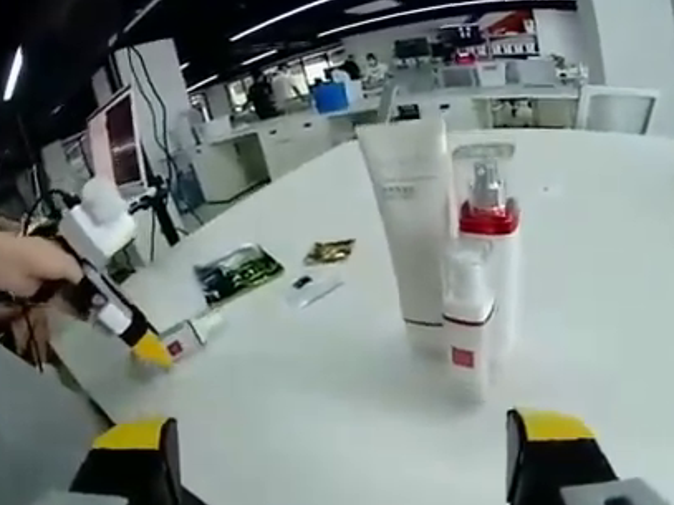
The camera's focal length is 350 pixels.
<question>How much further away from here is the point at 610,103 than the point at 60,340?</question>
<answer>That's about 357 millimeters.</answer>
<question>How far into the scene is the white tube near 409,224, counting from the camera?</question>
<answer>Maybe 238 millimeters.</answer>
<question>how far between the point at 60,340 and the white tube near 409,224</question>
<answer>Close to 619 millimeters.</answer>
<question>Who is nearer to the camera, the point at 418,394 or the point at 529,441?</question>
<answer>The point at 529,441 is nearer.</answer>
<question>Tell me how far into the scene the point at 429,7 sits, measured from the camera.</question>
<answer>About 4471 millimeters.</answer>
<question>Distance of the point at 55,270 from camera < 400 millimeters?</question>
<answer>yes</answer>
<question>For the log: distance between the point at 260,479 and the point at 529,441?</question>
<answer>~202 millimeters</answer>
